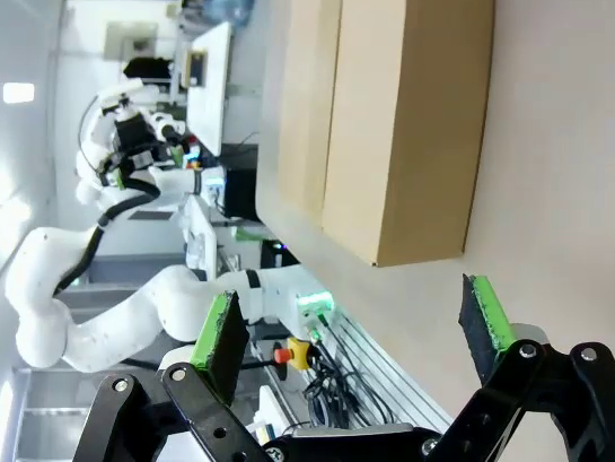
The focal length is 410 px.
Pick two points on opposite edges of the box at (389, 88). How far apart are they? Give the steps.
Physical size ≈ 14.5 cm
Opposite edges: (335, 84), (487, 97)
Size in pixels = sqrt((487 - 335)^2 + (97 - 84)^2) = 153 px
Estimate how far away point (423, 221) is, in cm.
35.3
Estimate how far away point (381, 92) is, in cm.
32.6
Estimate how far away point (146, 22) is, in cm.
432.7
